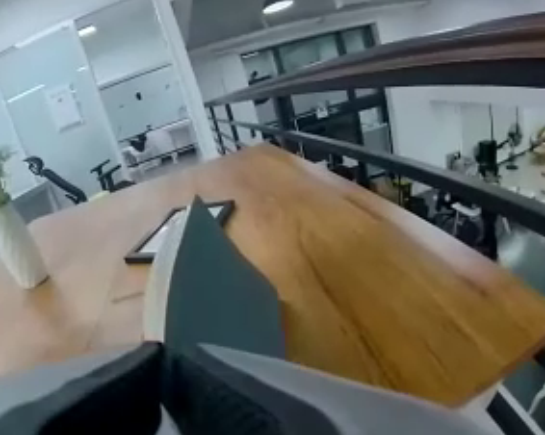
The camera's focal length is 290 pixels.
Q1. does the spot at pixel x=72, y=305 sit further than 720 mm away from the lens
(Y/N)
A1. N

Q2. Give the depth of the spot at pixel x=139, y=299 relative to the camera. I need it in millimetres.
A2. Around 375 mm.

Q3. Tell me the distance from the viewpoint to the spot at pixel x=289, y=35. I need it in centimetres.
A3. I'd estimate 559.3 cm.

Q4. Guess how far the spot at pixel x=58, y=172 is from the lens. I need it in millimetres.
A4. It's 2669 mm away.

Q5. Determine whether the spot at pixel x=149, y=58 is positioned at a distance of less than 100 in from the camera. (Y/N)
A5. N

